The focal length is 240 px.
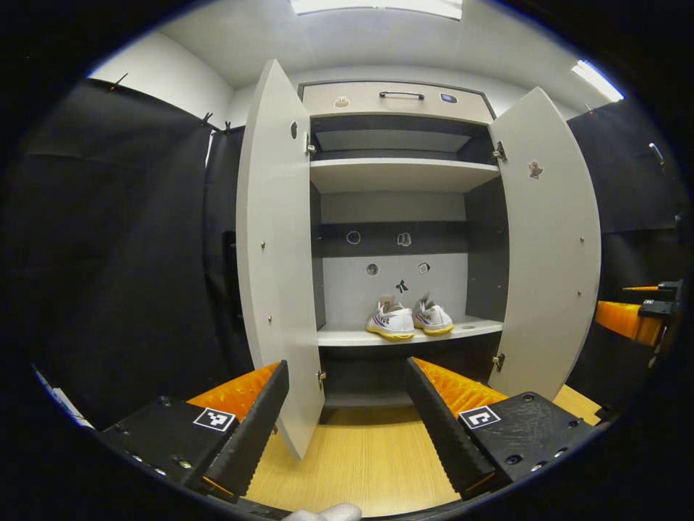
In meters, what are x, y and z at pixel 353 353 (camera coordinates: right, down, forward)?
(0.021, 0.340, 0.690)

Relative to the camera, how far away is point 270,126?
24.7cm

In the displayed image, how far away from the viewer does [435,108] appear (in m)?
0.411

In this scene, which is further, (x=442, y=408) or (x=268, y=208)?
(x=268, y=208)

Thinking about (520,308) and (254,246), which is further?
(520,308)

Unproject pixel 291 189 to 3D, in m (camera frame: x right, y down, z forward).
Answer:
(-0.088, -0.127, 0.345)

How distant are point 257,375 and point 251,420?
51mm

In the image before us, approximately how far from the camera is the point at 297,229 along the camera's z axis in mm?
376

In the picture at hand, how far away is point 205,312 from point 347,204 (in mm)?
792

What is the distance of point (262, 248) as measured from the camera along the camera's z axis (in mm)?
248

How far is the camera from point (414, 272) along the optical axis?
702mm

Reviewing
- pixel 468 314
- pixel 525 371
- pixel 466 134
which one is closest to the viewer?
pixel 525 371

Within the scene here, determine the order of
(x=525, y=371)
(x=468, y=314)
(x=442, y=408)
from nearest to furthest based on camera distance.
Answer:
(x=442, y=408)
(x=525, y=371)
(x=468, y=314)

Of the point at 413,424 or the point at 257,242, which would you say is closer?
the point at 257,242

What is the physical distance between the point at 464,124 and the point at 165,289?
113.8 centimetres

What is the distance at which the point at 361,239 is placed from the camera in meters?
0.694

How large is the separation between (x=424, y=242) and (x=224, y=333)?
3.213ft

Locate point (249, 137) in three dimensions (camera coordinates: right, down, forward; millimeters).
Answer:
(-109, -155, 207)

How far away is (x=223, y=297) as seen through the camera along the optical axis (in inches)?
36.75

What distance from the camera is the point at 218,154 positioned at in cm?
89.7

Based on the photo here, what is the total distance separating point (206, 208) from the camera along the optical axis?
2.969ft

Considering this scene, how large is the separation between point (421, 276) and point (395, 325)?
306mm

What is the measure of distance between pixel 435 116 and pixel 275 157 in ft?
1.340
